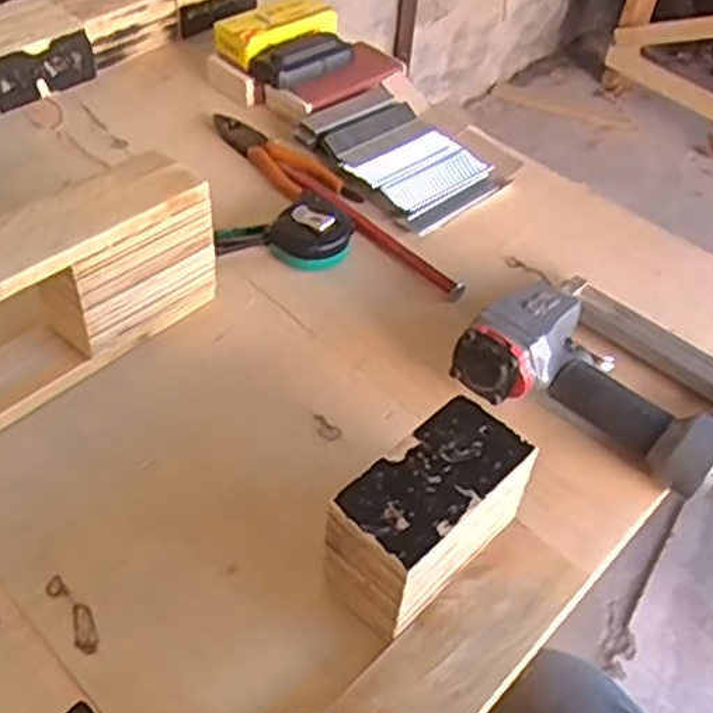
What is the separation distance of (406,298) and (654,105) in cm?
140.7

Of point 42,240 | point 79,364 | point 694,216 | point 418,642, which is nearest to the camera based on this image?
point 418,642

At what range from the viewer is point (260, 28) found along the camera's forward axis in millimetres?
854

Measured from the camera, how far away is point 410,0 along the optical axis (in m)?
1.54

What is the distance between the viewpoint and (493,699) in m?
0.46

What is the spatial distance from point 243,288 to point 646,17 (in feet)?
4.90

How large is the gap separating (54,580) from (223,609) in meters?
0.10

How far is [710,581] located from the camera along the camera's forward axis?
3.954 feet

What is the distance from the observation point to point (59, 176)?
0.78 metres

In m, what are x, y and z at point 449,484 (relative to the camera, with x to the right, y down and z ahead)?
(0.052, 0.072, 0.466)

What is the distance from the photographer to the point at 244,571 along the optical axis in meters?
0.52

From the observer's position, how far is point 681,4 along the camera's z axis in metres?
1.95

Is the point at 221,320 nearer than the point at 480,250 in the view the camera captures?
Yes

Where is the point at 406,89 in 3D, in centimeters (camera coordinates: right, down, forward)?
(5.2, -28.0, 87.1)

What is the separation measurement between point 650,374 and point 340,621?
12.67 inches

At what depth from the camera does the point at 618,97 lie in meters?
1.88

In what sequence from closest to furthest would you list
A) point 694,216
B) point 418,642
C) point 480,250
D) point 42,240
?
point 418,642 → point 42,240 → point 480,250 → point 694,216

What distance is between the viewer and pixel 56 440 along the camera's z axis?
573 mm

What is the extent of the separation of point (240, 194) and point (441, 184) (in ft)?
0.61

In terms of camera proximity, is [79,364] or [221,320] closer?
[79,364]

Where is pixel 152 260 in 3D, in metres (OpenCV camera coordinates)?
(-0.147, -0.069, 0.599)

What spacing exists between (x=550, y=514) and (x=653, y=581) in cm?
72.0

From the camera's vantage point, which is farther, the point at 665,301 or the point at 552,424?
the point at 665,301
